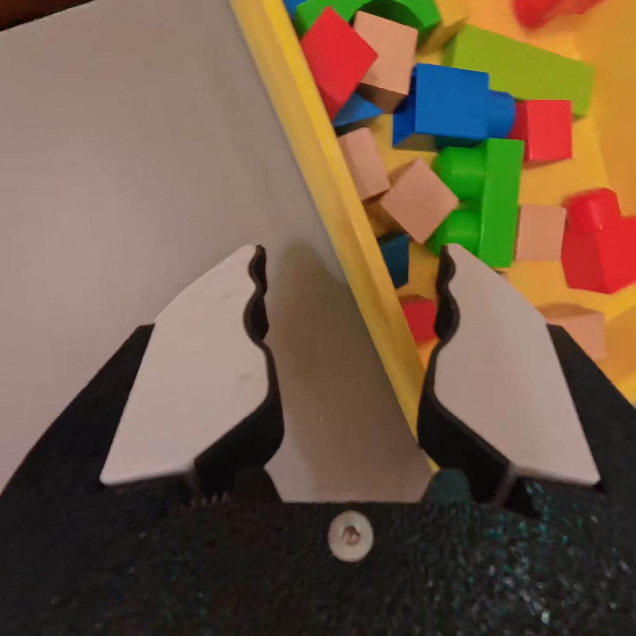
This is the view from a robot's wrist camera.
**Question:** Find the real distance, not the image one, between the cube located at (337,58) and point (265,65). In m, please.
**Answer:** 0.030 meters or so.

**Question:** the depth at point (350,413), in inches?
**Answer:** Roughly 9.0 inches.

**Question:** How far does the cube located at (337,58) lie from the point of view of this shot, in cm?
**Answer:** Depth: 13.0 centimeters.

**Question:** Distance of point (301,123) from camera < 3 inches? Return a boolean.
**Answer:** false

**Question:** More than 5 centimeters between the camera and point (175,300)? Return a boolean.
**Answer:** true

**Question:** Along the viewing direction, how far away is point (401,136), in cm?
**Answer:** 18.2 centimeters.

